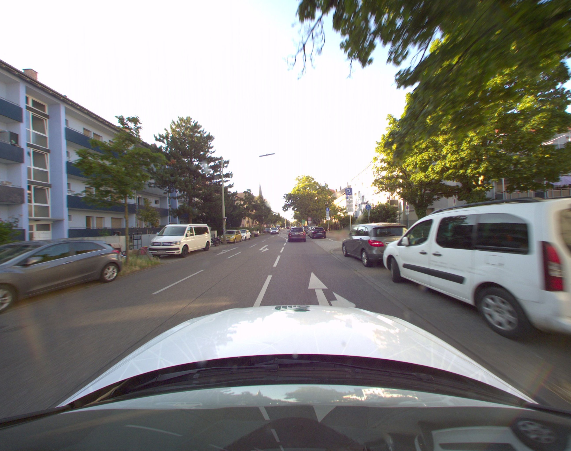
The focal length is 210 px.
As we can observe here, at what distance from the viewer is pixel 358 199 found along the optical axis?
1864 inches

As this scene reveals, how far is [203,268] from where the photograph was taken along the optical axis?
873 cm

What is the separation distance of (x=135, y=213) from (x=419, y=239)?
94.6 feet

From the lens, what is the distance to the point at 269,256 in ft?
35.8

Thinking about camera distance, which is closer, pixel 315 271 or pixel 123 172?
pixel 315 271

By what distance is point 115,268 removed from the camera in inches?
287

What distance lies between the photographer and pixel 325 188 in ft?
156

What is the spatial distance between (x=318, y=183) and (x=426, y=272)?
4633cm

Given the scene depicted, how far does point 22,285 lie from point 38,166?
22.8 m

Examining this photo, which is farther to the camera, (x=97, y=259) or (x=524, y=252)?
(x=97, y=259)

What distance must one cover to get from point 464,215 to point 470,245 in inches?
20.1

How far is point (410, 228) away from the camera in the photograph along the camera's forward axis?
4.92m

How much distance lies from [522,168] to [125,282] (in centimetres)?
1980

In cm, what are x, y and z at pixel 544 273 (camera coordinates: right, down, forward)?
(285, 54, 239)

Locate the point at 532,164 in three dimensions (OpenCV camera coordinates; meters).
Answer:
(15.69, -3.83, 13.78)

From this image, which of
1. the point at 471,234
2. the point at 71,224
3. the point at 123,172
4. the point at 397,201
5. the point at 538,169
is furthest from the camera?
the point at 397,201

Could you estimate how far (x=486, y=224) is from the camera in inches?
119

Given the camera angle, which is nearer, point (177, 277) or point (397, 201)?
point (177, 277)

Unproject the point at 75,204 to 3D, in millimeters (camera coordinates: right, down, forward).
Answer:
(-17996, -1647, 17947)

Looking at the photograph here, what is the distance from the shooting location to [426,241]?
4.27 m

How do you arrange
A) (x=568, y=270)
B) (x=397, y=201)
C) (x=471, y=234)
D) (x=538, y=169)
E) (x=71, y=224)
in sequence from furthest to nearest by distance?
(x=397, y=201) → (x=71, y=224) → (x=538, y=169) → (x=471, y=234) → (x=568, y=270)

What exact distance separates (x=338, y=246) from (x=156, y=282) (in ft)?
37.3

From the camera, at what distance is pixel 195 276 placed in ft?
23.6
